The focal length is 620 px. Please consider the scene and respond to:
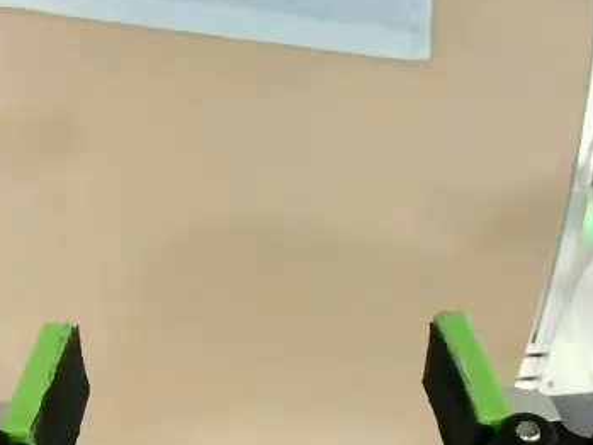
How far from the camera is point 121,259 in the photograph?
39.6 centimetres

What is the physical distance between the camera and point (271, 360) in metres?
0.437

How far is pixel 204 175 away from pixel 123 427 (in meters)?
0.199

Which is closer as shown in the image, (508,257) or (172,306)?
(172,306)

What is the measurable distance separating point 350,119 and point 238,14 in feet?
0.331

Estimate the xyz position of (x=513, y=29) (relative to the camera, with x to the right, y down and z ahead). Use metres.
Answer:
(0.159, -0.136, 0.411)

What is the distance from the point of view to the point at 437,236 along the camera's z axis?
438 mm

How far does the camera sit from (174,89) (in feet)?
1.230

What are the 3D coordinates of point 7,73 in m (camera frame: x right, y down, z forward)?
(-0.182, -0.092, 0.351)

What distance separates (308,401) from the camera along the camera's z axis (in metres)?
0.453

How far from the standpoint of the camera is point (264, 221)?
409 millimetres

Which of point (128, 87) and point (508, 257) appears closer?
point (128, 87)

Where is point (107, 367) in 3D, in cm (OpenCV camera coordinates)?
(-13.1, 10.5, 41.4)

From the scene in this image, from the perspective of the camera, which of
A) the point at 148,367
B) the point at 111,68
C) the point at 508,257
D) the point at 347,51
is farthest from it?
the point at 508,257

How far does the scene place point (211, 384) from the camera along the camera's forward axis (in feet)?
1.421

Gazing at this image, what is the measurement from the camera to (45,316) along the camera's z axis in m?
0.396

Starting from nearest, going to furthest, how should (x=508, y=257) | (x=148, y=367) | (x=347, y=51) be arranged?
(x=347, y=51) → (x=148, y=367) → (x=508, y=257)

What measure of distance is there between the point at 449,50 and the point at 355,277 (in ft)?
0.562

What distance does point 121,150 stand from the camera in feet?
1.241

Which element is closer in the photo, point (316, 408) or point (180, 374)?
point (180, 374)

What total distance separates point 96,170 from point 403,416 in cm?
30.1

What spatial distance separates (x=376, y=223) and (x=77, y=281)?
208mm

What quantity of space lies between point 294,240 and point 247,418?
0.469 feet
